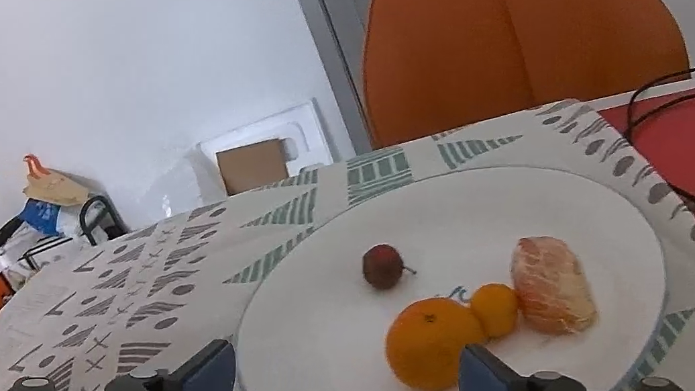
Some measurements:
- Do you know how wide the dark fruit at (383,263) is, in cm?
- The width of the dark fruit at (383,263) is 2.5 centimetres.
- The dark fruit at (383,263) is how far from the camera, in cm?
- Relative to the camera, the dark fruit at (383,263) sits at a depth of 28.0 centimetres.
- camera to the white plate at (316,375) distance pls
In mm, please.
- The camera is separated from the white plate at (316,375) by 236 millimetres.
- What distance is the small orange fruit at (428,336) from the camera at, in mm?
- The z-distance from the camera to the small orange fruit at (428,336) is 199 millimetres.
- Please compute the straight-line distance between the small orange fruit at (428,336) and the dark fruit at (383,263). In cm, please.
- The estimated distance from the dark fruit at (383,263) to the small orange fruit at (428,336) is 8.6 centimetres.
